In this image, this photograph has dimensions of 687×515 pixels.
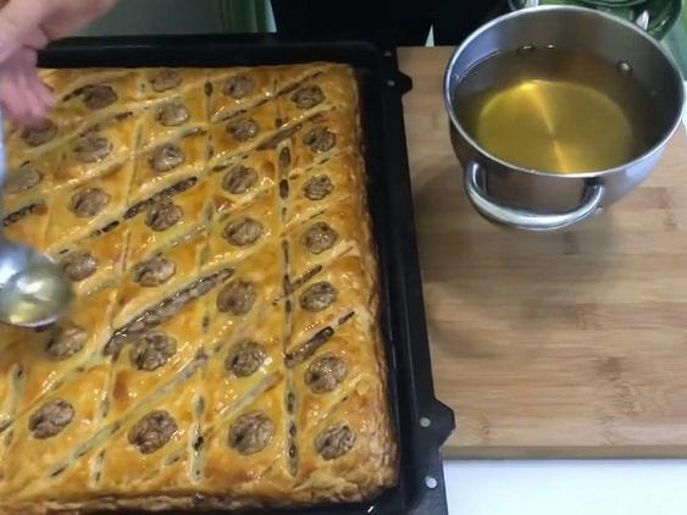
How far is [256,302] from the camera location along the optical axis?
84 cm

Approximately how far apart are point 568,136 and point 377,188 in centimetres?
21

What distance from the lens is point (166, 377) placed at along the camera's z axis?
792 millimetres

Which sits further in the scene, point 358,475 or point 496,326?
point 496,326

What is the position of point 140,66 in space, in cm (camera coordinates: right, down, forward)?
(-25, -24, 104)

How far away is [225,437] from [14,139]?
45 cm

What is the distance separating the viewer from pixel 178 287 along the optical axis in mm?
851

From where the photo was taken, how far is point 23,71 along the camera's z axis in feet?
2.88

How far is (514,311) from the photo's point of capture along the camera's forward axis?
916 millimetres

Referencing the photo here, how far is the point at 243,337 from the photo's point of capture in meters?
0.82

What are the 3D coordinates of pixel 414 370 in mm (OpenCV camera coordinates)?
(65, 104, 776)

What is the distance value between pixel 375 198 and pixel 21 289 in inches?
15.3

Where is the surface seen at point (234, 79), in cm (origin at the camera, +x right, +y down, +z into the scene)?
(-13, -21, 101)

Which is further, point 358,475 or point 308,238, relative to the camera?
point 308,238

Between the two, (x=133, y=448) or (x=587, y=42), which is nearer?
(x=133, y=448)

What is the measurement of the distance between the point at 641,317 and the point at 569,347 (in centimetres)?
9

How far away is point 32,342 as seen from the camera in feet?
2.65

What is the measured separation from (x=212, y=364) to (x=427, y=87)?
0.52 m

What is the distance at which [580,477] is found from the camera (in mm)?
838

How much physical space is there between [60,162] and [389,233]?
0.38m

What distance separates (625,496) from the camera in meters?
0.83
